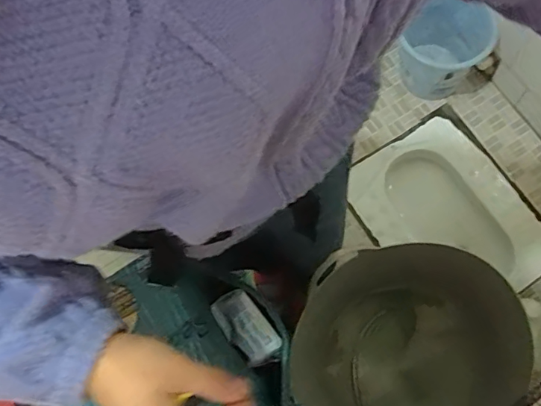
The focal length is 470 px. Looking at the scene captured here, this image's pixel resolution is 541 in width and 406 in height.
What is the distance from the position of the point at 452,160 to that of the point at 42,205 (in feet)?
4.007

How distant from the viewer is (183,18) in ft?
0.586

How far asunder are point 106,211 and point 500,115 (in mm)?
1283

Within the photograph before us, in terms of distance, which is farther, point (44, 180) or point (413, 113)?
point (413, 113)

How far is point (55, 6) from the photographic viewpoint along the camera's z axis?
180mm

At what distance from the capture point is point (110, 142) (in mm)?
201

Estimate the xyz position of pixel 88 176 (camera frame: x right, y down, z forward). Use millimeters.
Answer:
(-74, -11, 212)

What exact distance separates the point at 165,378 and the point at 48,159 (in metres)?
0.193

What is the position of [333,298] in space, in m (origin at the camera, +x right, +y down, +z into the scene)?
(0.166, 0.243, 1.198)

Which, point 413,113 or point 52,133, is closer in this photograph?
point 52,133

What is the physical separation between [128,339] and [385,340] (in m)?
0.886

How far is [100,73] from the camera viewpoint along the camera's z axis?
187 millimetres

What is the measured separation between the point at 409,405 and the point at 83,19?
3.542 ft

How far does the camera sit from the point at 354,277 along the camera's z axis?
114.0 centimetres

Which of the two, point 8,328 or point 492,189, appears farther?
point 492,189

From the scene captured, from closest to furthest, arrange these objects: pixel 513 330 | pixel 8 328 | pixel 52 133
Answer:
pixel 52 133, pixel 8 328, pixel 513 330

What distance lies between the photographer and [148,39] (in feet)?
0.591

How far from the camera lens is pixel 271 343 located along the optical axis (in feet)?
2.227

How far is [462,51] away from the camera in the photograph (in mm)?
1291

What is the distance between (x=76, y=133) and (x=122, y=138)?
18mm

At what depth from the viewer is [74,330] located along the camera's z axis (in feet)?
1.114

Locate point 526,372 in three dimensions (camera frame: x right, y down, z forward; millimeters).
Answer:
(479, 318, 819)

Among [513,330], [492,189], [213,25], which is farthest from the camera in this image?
[492,189]
